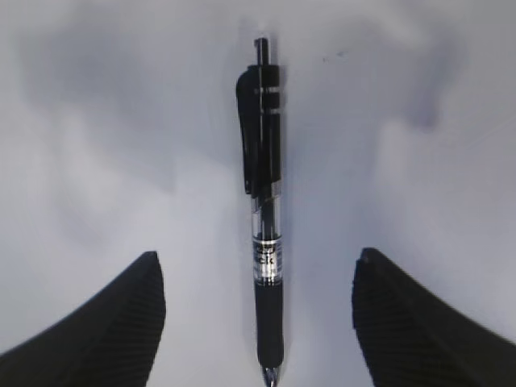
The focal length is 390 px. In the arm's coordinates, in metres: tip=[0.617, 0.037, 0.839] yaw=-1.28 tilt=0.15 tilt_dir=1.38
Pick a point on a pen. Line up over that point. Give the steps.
Pen: at (259, 84)
Where the gripper would land: (265, 213)
Offset right in the image ≈ -0.003 m
Offset up in the image ≈ 0.048 m
Image right, in the arm's axes = (cos(yaw), sin(yaw)) = (cos(-1.28), sin(-1.28)) = (0.287, -0.958)
Image up, in the arm's axes = (-sin(yaw), cos(yaw)) = (0.958, 0.287)
Move = offset right × image right + offset up × image up = -0.003 × (0.287, -0.958) + 0.048 × (0.958, 0.287) = (0.045, 0.017) m
Goal = tip + move = (0.617, 0.037) + (0.045, 0.017) = (0.662, 0.054) m
Distance to move = √(0.045² + 0.017²) = 0.048 m
Lined up before the move (within 0.02 m)? 0.048 ≥ 0.02, so no
